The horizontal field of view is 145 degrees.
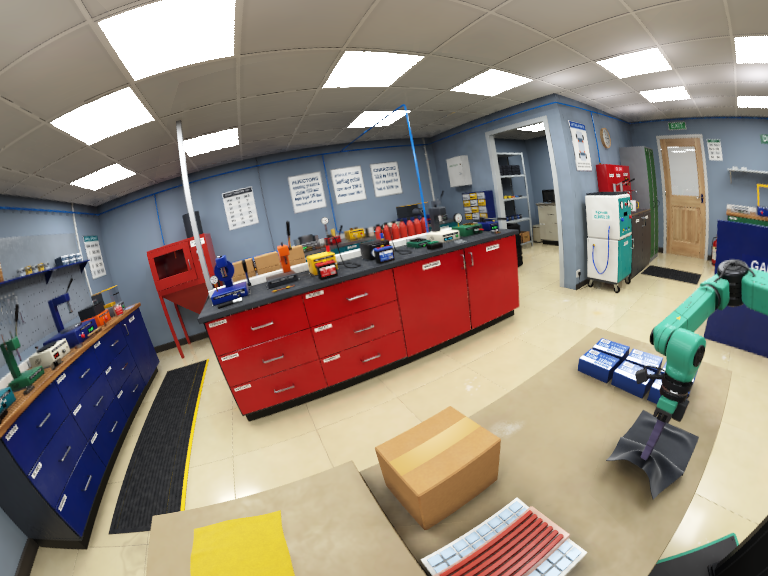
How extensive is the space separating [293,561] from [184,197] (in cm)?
435.9

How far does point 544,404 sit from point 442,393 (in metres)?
1.301

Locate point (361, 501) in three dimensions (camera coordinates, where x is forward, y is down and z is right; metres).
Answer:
(0.511, 0.435, -0.046)

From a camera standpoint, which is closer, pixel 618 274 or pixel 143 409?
pixel 143 409

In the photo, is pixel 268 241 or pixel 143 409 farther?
pixel 268 241

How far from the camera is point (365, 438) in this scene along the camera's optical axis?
1671mm

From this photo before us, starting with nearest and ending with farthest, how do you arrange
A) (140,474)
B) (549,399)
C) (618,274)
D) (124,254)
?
1. (549,399)
2. (140,474)
3. (618,274)
4. (124,254)

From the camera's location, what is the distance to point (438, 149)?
475.8 cm

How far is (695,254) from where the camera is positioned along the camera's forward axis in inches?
122.76

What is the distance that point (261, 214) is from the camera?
3.951 m

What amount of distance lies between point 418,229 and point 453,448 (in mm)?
2564

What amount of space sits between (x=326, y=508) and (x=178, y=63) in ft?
6.502

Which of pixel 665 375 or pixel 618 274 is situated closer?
pixel 665 375

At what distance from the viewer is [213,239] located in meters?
3.717

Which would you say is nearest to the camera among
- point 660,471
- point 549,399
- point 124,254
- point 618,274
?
point 660,471

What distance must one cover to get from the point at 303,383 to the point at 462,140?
4.058 metres

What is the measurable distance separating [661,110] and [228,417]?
6.352 meters

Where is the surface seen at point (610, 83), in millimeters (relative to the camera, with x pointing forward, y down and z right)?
(1995, -2113, 2340)

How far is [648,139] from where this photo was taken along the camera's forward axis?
3.320m

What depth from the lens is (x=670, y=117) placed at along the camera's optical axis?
107.16 inches

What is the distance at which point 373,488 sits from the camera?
23.29 inches

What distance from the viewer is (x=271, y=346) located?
1.861 metres

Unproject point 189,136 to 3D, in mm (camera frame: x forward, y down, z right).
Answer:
(2143, -1392, -1788)
